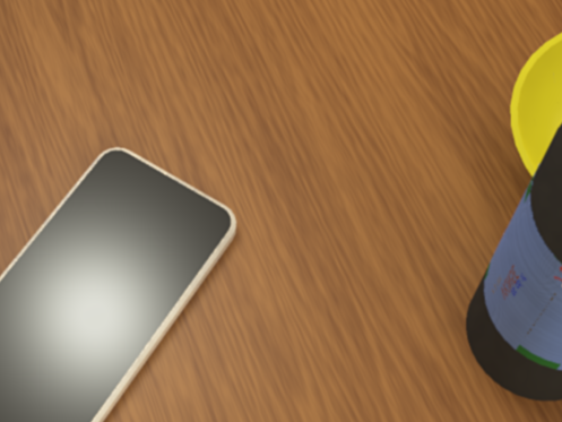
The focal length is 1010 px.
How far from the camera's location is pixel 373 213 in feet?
1.509

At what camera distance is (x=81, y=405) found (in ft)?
1.341

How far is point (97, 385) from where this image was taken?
41.3 cm

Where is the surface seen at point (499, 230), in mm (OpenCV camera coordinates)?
(97, 8, 458)

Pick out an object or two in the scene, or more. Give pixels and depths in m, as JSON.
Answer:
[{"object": "phone", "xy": [67, 326], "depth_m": 0.423}]

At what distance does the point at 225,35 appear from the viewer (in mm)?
502

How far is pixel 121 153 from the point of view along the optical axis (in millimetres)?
461

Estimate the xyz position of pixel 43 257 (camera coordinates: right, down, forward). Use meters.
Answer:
(-0.103, 0.020, 0.437)

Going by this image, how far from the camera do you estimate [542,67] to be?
46.7 cm

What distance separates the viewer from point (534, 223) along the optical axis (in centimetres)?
33.1

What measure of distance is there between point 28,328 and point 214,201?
9.7 centimetres

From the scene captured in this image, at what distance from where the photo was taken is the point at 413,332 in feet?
1.428
